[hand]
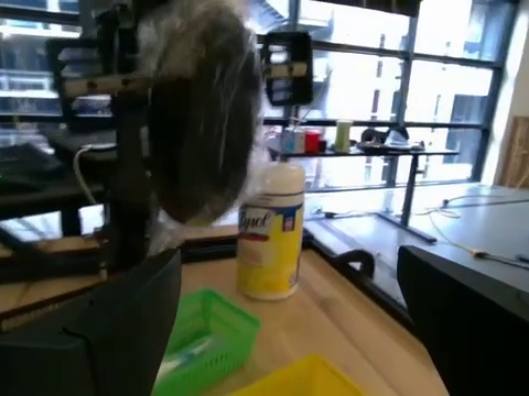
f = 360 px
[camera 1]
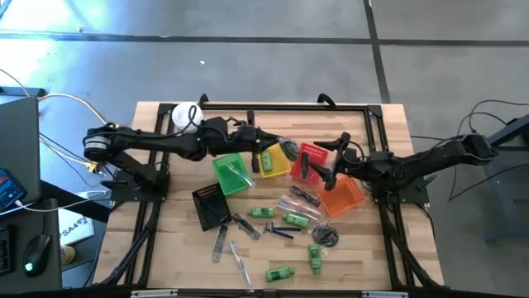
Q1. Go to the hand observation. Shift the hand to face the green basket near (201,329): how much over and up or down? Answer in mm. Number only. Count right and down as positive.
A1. -97, 287

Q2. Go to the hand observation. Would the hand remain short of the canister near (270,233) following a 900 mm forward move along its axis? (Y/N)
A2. N

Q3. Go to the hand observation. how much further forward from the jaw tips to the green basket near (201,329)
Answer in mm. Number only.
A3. 304

